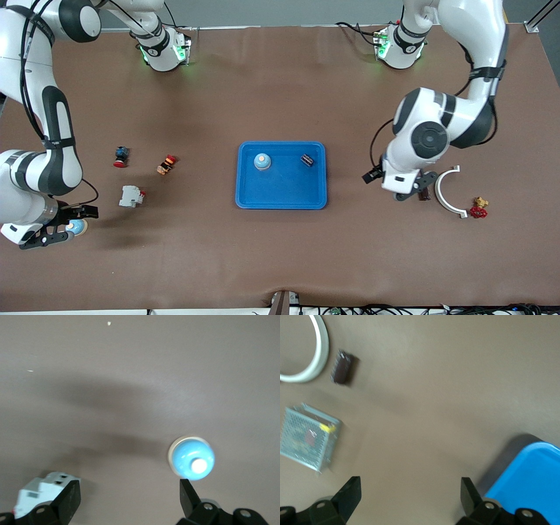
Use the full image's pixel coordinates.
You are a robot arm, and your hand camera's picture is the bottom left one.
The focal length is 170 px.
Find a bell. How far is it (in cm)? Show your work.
Position in the image: (192, 457)
Endpoints: (181, 437), (201, 478)
Apparent size = √((201 − 181)² + (478 − 437)²) = 46 px
Real size ≈ 6.2 cm
Distance = focal length × real size ÷ apparent size = 170 × 6.2 ÷ 46 = 22.9 cm
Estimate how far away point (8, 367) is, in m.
0.23
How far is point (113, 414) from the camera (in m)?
0.25
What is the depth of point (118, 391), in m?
0.24
